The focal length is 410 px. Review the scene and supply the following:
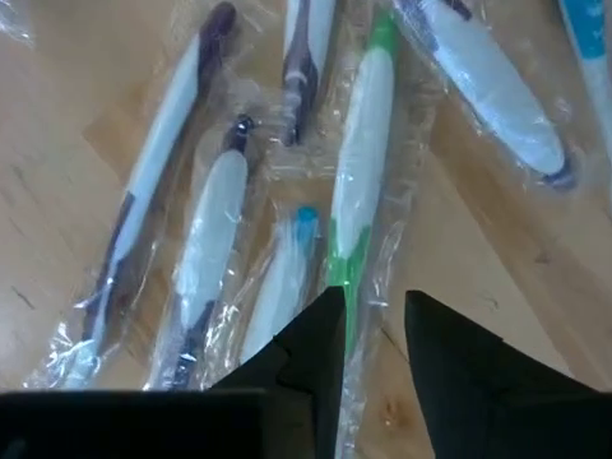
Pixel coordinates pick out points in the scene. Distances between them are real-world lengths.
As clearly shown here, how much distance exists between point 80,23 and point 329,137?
8.0cm

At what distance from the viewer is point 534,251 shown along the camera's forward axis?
13.1 centimetres

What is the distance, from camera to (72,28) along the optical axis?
0.414ft

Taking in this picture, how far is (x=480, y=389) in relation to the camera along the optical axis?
61 mm

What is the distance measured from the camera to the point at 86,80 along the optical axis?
13.0 centimetres

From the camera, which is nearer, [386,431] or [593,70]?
[593,70]

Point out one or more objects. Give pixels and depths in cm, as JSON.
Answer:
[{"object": "green-and-white toothbrush", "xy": [360, 166], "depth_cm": 12.1}]

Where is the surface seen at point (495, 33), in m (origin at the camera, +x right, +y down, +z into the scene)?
(0.054, -0.056, 0.114)

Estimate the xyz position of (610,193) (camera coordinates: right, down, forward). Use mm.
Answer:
(96, -12, 123)

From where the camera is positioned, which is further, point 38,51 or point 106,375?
point 106,375

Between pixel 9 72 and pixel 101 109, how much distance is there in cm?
2.9

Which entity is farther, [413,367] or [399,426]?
[399,426]

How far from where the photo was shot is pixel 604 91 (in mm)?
112

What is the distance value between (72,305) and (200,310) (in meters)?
0.051

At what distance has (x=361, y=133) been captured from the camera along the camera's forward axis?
120 mm

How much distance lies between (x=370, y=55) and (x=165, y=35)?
0.060 m

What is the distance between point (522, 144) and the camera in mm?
118

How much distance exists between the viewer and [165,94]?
129mm
